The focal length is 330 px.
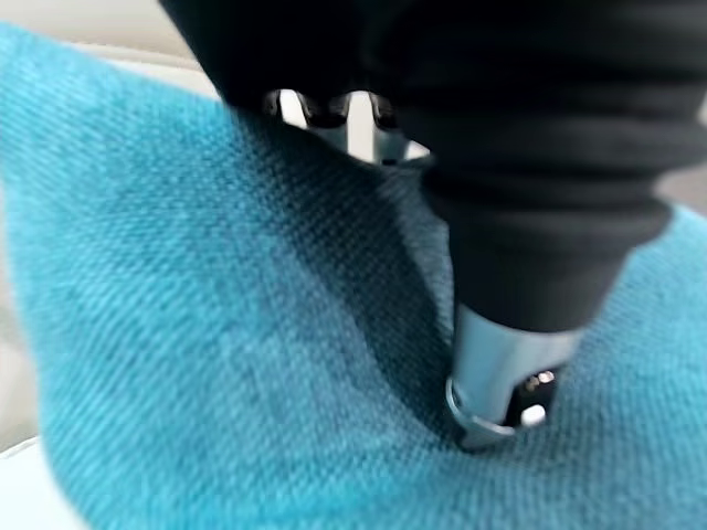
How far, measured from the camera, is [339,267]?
99 millimetres

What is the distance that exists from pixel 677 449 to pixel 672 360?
0.097 feet

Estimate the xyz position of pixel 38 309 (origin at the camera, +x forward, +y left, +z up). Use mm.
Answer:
(90, 89, -10)

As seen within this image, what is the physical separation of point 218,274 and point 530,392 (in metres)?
0.085

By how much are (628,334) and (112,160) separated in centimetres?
16.4

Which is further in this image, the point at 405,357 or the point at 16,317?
the point at 16,317

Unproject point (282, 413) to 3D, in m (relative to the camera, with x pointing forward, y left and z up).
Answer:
(0.085, 0.021, -0.036)

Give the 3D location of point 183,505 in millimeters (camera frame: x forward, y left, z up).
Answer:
(77, 41, -54)

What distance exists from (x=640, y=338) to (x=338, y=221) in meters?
0.101

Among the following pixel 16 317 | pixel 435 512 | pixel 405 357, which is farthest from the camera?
pixel 16 317

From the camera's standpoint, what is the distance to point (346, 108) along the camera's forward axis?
0.407 ft

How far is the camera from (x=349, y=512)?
78 mm

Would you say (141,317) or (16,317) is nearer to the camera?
(141,317)

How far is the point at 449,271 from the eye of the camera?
4.19 inches

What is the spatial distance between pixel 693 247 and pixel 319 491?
0.493ft

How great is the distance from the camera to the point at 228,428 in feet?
0.271

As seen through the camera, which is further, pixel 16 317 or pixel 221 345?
pixel 16 317

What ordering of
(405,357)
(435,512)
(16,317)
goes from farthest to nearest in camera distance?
(16,317), (405,357), (435,512)

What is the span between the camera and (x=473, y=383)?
81 millimetres

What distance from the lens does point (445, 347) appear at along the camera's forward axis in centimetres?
9.9

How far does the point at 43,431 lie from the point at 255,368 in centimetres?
5.5

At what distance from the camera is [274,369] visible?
0.289 ft

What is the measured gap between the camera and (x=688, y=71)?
0.137 feet
